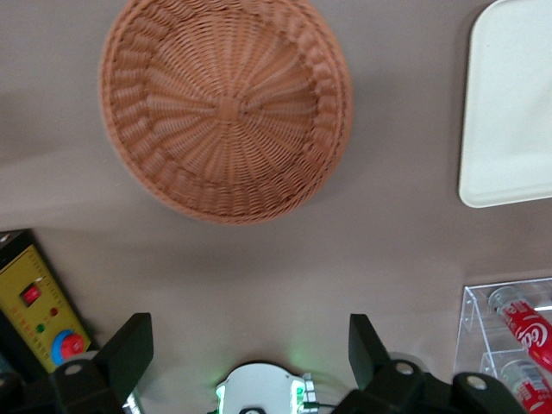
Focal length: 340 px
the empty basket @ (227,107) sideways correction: left: 51 millimeters
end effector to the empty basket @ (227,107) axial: 289 millimeters
